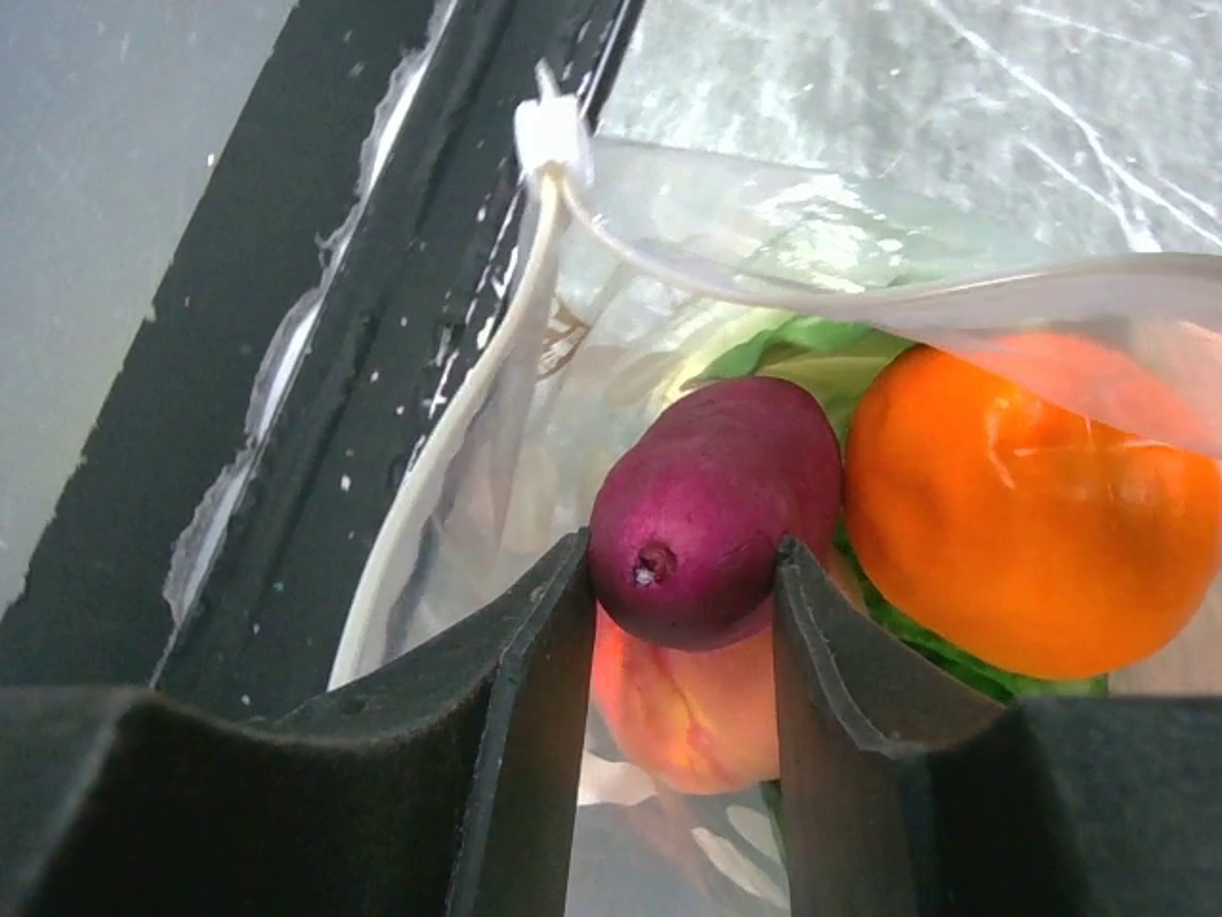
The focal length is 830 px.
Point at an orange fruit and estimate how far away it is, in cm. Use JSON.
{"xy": [1035, 524], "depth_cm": 17.0}
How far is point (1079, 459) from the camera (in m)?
0.17
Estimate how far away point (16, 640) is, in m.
0.27
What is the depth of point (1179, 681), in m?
0.34
